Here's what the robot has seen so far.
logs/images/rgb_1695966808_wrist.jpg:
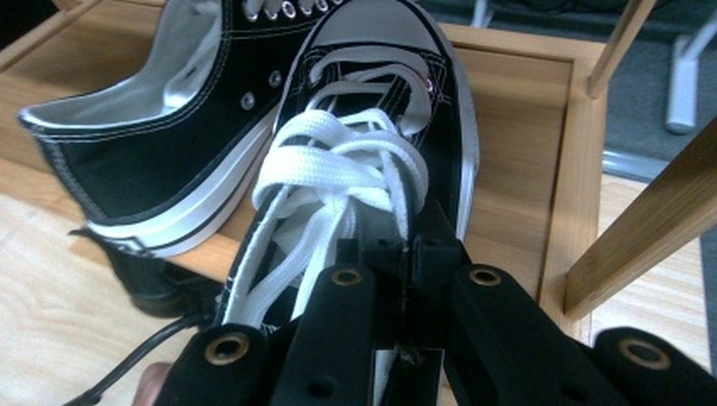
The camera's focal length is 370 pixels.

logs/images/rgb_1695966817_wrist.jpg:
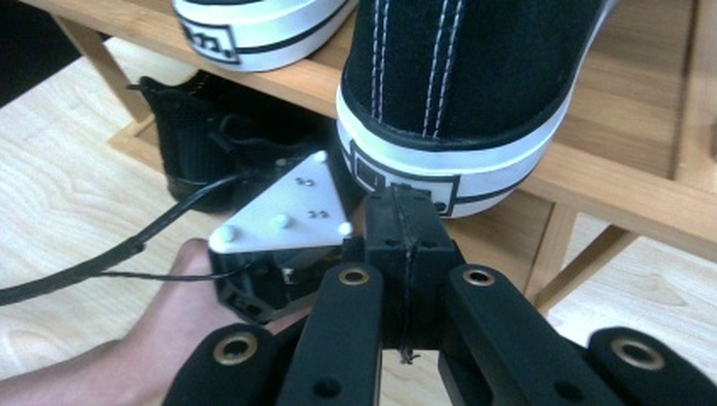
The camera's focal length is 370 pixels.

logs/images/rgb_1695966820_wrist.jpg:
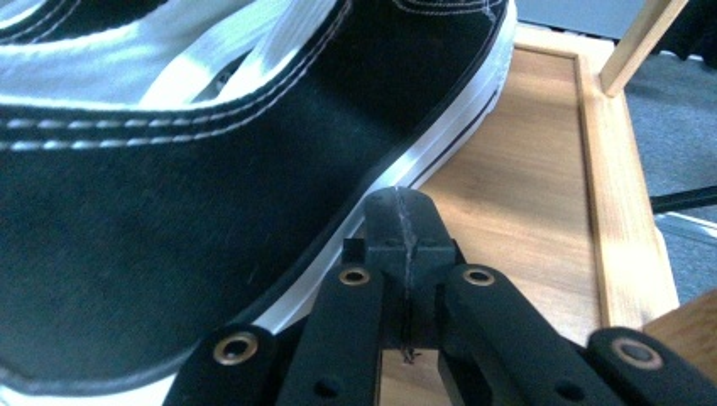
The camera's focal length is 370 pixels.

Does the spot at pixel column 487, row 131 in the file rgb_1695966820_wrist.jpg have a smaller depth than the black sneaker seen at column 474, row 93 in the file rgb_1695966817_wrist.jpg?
no
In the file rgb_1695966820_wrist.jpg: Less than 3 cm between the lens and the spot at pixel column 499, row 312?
no
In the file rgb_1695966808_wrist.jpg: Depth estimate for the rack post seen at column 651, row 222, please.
approximately 9.7 cm
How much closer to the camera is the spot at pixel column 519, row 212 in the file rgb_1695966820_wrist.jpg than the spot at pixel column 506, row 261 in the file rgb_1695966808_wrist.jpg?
3.3 cm
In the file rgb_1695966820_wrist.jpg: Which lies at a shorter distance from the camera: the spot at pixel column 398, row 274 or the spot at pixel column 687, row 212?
the spot at pixel column 398, row 274
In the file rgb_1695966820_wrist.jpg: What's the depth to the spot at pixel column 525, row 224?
approximately 13.1 cm
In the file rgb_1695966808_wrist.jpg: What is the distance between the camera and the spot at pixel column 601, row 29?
approximately 152.4 cm
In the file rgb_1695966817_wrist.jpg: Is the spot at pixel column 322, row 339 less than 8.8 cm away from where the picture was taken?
yes
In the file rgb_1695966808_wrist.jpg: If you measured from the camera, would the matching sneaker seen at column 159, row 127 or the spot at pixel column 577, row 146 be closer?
the matching sneaker seen at column 159, row 127
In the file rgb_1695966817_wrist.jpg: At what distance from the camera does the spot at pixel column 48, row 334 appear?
approximately 29.7 cm
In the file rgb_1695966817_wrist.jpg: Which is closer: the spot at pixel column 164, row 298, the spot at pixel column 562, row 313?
the spot at pixel column 164, row 298
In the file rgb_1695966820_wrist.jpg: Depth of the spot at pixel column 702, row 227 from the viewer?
approximately 105.6 cm
